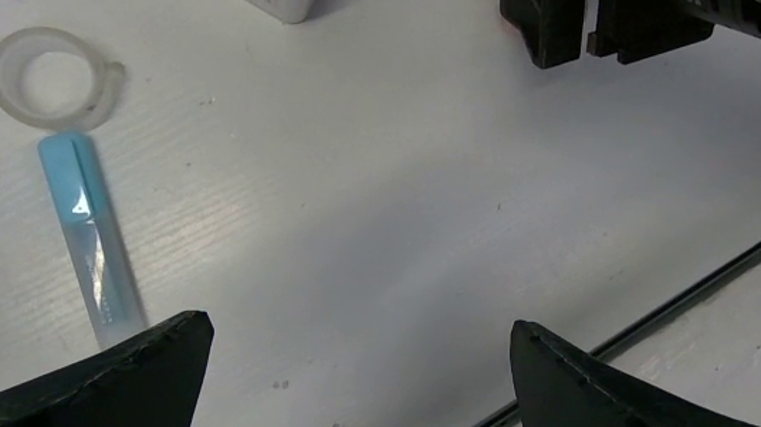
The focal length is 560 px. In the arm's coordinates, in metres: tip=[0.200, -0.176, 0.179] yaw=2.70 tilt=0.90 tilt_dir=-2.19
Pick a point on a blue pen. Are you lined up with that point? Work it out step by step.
Blue pen: at (68, 155)
Going straight down, the gripper lands at: (305, 293)
Offset right in the picture ~ -0.119 m
Offset up in the picture ~ 0.069 m
Picture right, in the arm's axes = (cos(yaw), sin(yaw)) = (cos(2.70), sin(2.70)) = (-0.904, 0.427)
Picture up, in the arm's axes = (-sin(yaw), cos(yaw)) = (-0.427, -0.904)
Move = offset right * picture right + offset up * picture up = -0.119 * (-0.904, 0.427) + 0.069 * (-0.427, -0.904) = (0.078, -0.113) m
Target = tip + move = (0.200, -0.176) + (0.078, -0.113) = (0.278, -0.289) m
Length of the move = sqrt(0.078**2 + (-0.113)**2) = 0.137 m
Lined up (within 0.02 m)? 0.137 >= 0.02, so no
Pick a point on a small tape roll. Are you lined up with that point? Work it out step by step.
Small tape roll: at (24, 44)
Going straight down, the gripper lands at: (305, 293)
Offset right in the picture ~ -0.142 m
Offset up in the picture ~ 0.125 m
Picture right, in the arm's axes = (cos(yaw), sin(yaw)) = (cos(2.70), sin(2.70)) = (-0.904, 0.427)
Picture up, in the arm's axes = (-sin(yaw), cos(yaw)) = (-0.427, -0.904)
Move = offset right * picture right + offset up * picture up = -0.142 * (-0.904, 0.427) + 0.125 * (-0.427, -0.904) = (0.075, -0.174) m
Target = tip + move = (0.200, -0.176) + (0.075, -0.174) = (0.275, -0.350) m
Length of the move = sqrt(0.075**2 + (-0.174)**2) = 0.189 m
Lined up (within 0.02 m)? 0.189 >= 0.02, so no
